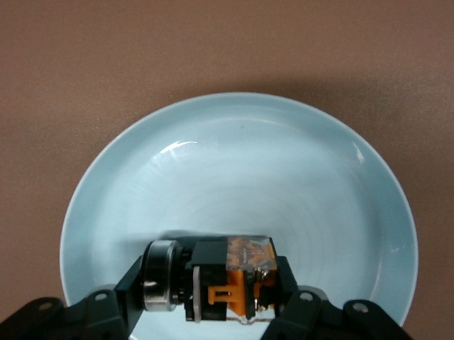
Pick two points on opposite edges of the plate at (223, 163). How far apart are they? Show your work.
Physical size: about 16.9 cm
Opposite edges: (74, 193), (411, 214)
Apparent size = sqrt((411 - 74)^2 + (214 - 193)^2) = 338 px
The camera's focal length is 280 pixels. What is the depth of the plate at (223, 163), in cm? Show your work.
Depth = focal length * physical size / apparent size = 280 * 16.9 / 338 = 14.0 cm
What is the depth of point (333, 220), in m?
0.151
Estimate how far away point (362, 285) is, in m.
0.157
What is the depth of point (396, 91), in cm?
14.4
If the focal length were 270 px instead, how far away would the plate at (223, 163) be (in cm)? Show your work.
Depth = focal length * physical size / apparent size = 270 * 16.9 / 338 = 13.5 cm
